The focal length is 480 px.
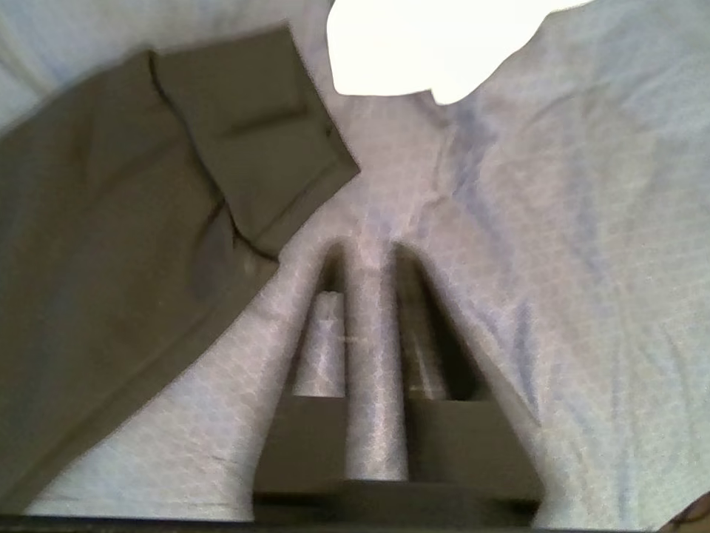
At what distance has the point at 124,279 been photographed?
23.1 centimetres

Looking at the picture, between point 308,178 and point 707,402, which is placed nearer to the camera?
point 308,178

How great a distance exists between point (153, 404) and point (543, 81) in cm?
26.5

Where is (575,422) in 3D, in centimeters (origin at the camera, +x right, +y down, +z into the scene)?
(12.2, 8.6, 26.9)

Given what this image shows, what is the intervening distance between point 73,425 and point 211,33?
215 mm

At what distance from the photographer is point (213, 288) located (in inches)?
8.89

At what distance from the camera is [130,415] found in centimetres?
23.1

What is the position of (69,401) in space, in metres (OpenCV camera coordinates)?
(-0.139, 0.066, 0.223)

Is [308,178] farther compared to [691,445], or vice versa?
[691,445]

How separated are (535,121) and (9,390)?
0.303 metres

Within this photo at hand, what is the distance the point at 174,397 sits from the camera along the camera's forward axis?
24.1cm

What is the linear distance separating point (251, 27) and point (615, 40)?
0.204 m

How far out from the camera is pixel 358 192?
9.21 inches

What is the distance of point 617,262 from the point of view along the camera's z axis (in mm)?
259

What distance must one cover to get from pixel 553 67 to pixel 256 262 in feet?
0.615

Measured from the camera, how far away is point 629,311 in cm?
25.8

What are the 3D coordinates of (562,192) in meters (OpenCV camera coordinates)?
(0.108, -0.039, 0.255)

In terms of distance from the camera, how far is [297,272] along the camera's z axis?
24.1cm

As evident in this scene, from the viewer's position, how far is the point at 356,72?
231 millimetres

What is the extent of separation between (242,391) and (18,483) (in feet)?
0.390
